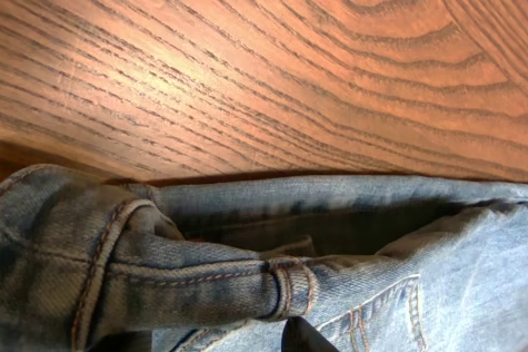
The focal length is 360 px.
Prompt: Left/right offset of the light-blue denim jeans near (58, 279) with respect to the end effector? Give it in inches.
Response: 1.7 inches to the left

Prompt: tcp to the light-blue denim jeans along the approach axis, how far
Give it in inches.
Response: approximately 0.4 inches

Prompt: Along the hand's up/down axis, how far is the light-blue denim jeans from the gripper's pointing line? Give it in inches.
Response: 0.3 inches up

